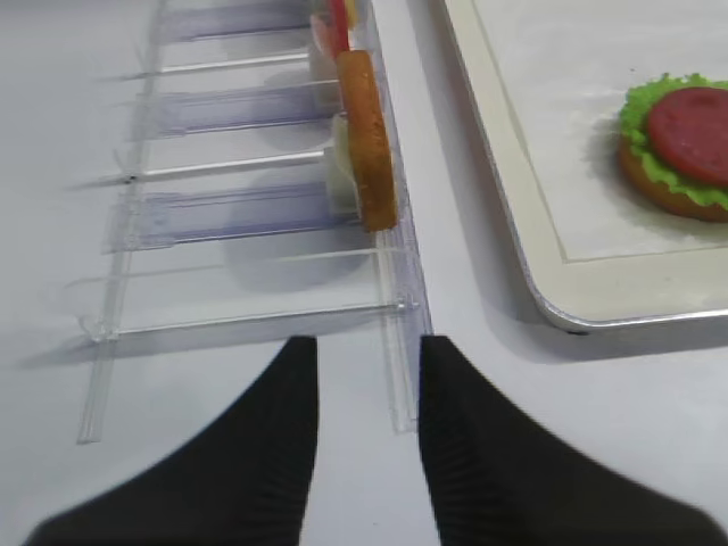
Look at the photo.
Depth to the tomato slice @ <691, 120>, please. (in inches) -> Looks like 13.5 in.
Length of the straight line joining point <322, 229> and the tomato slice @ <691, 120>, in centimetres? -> Somewhere around 23.6 cm.
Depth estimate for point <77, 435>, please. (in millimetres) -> Somewhere near 283 mm.
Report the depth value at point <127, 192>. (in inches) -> Looks like 14.6 in.
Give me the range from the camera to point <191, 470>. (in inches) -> Around 2.7 in.
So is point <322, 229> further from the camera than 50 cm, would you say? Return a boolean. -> False
